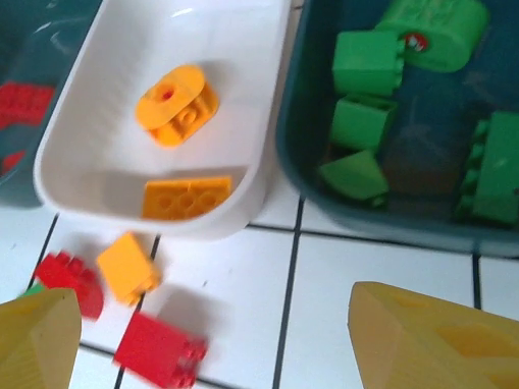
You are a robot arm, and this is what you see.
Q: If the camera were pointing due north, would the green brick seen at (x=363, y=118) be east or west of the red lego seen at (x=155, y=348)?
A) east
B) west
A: A
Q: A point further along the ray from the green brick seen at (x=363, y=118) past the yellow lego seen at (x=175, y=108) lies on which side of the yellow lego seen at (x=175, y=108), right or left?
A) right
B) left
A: B
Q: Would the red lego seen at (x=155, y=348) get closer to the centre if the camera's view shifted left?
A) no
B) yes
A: B
